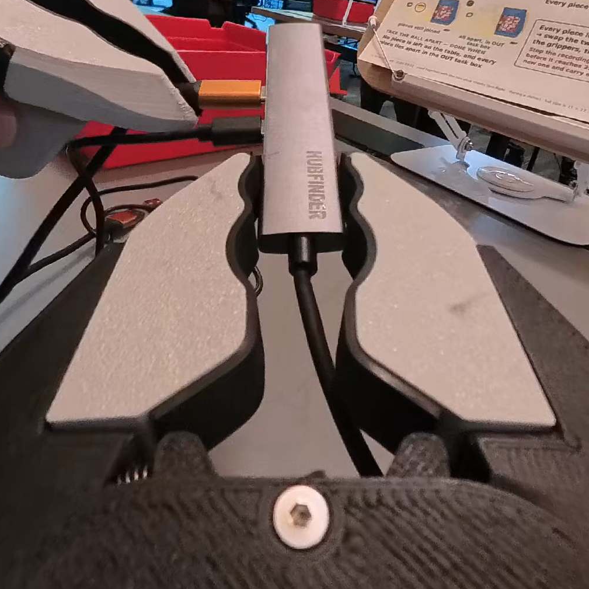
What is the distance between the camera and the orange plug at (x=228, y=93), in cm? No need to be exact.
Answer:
15 cm
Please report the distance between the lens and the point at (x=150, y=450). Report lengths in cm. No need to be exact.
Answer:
7 cm
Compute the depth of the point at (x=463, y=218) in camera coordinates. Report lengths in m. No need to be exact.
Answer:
0.43 m
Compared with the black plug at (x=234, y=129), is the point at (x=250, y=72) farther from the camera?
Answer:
Yes
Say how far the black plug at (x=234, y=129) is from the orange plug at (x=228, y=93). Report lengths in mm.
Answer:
16 mm
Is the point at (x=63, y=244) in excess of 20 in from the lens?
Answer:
No
